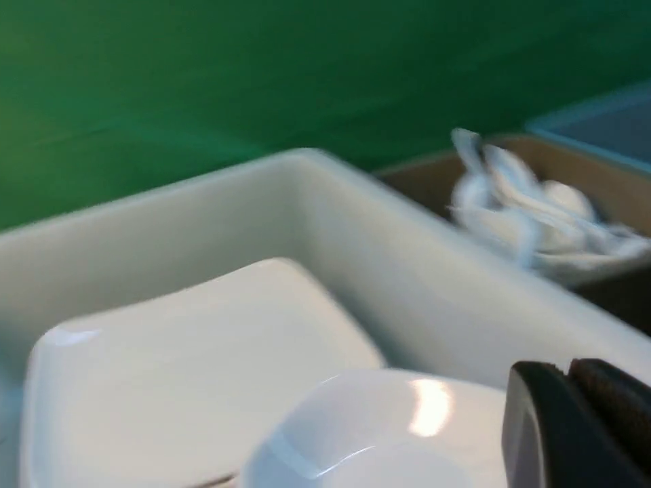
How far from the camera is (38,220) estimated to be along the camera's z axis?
1.924 ft

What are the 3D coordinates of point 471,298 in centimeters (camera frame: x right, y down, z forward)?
(8.9, 3.4, 37.6)

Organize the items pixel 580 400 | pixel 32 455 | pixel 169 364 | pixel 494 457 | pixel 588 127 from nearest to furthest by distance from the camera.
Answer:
1. pixel 580 400
2. pixel 494 457
3. pixel 32 455
4. pixel 169 364
5. pixel 588 127

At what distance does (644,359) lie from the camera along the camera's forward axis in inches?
10.33

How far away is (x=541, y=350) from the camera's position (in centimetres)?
32.1

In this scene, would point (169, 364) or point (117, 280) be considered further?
point (117, 280)

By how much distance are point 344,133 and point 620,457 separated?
587 mm

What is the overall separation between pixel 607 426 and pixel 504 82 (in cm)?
66.1

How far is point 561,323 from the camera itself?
30.2 centimetres

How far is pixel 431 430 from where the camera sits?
0.984ft

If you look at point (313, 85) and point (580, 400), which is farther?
point (313, 85)

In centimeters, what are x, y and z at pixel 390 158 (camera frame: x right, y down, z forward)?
(7.2, -9.6, 68.6)

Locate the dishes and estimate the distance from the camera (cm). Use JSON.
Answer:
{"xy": [371, 434], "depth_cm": 30.8}

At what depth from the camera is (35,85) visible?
1.785 ft

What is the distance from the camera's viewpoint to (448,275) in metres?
0.397

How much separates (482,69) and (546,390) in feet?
2.094

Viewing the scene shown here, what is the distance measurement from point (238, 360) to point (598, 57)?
0.564 metres

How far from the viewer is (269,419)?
1.343 feet
